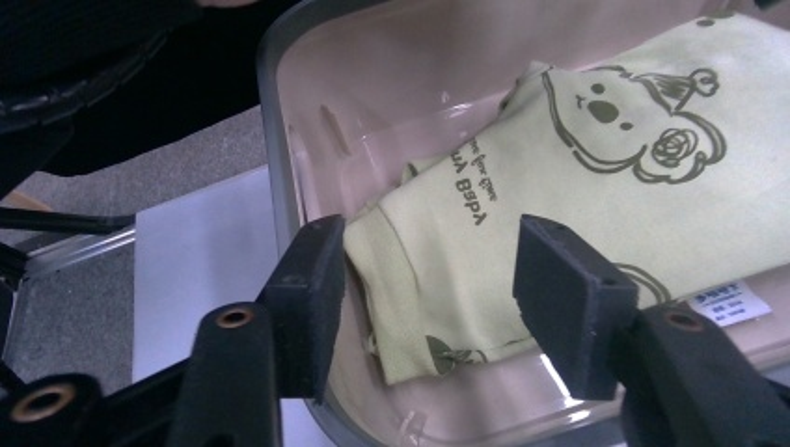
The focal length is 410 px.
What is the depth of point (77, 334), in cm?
98.7
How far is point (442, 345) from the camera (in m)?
0.155
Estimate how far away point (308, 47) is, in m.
0.191
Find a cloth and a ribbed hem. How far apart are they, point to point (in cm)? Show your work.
Cloth: at (632, 149), depth ≈ 17.4 cm
Ribbed hem: at (373, 246), depth ≈ 16.7 cm
Difference in the image plane ≈ 11.9 cm
Depth difference = 17.4 − 16.7 = 0.7 cm
Straight-line distance = √(difference in the image plane² + depth difference²) = √(11.9² + 0.7²) = 11.9 cm
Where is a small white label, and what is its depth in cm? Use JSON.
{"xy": [731, 304], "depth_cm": 16.0}
